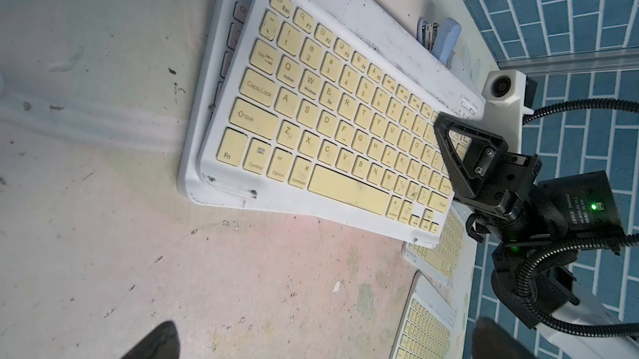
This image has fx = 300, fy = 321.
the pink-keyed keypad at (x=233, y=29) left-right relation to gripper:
left
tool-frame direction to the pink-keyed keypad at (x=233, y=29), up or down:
up
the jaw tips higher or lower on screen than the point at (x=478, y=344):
higher
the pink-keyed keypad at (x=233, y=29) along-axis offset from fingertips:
12.6 cm
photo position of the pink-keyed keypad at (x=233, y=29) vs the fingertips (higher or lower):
higher
